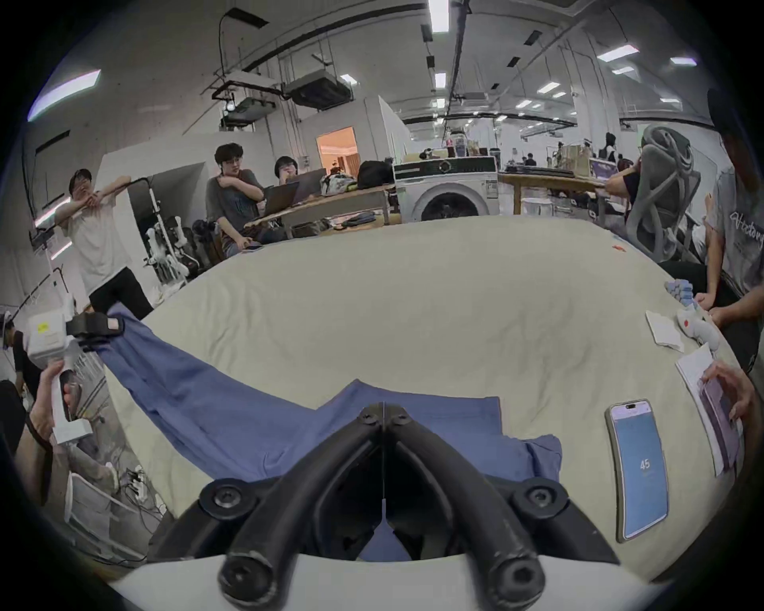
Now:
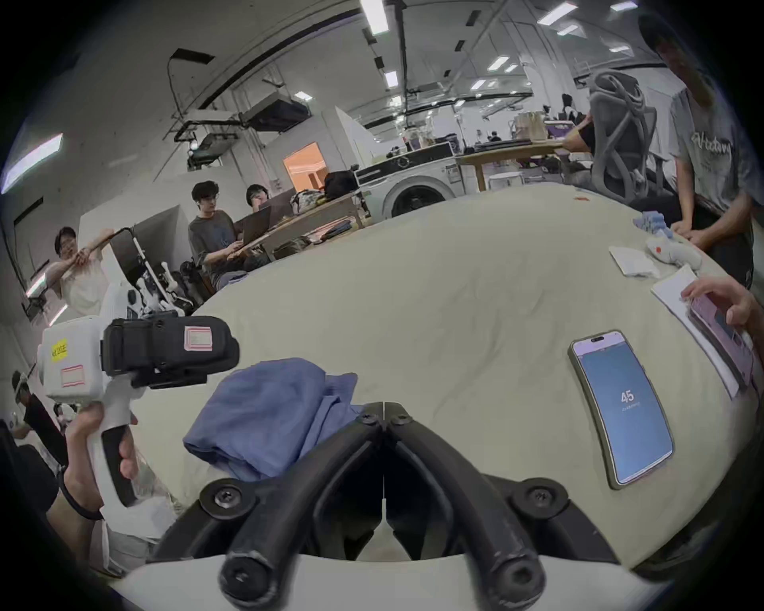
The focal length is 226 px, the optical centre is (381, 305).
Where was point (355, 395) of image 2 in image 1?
hidden
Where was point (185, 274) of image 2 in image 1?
[197, 232]
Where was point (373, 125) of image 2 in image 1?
[411, 122]
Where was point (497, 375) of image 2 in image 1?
[541, 428]
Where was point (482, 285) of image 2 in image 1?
[528, 324]
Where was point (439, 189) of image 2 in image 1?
[475, 201]
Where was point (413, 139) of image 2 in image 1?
[458, 145]
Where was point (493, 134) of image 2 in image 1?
[529, 156]
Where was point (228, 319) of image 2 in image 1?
[236, 292]
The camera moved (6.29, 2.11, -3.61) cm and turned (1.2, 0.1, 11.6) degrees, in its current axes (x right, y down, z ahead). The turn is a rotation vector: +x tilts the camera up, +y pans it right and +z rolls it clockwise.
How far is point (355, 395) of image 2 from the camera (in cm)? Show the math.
Same point in image 1: hidden, so can't triangulate
Depth ≈ 24.3 cm
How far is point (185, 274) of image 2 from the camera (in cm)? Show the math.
Same point in image 1: (197, 232)
Lens distortion: too large to triangulate
Depth ≈ 353.4 cm
